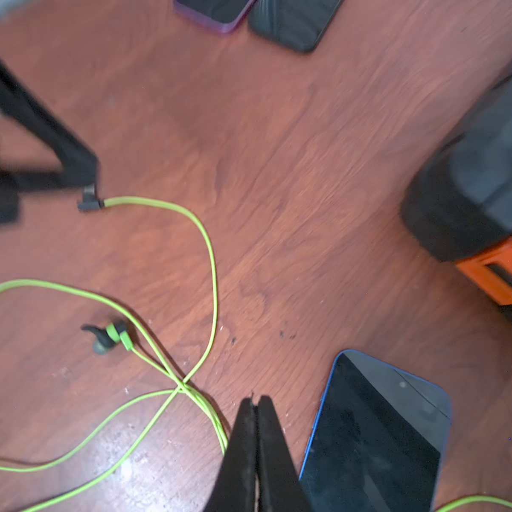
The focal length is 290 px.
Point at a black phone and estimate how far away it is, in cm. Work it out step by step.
Location: (381, 429)
Endpoints: (314, 426), (442, 455)
Apparent size = √((442 − 314)² + (455 − 426)²) = 131 px
True size ≈ 7.8 cm
Depth = focal length × true size ÷ apparent size = 290 × 7.8 ÷ 131 = 17.3 cm
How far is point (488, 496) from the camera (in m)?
0.175
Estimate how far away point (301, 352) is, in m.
0.196
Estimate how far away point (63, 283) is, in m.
0.209
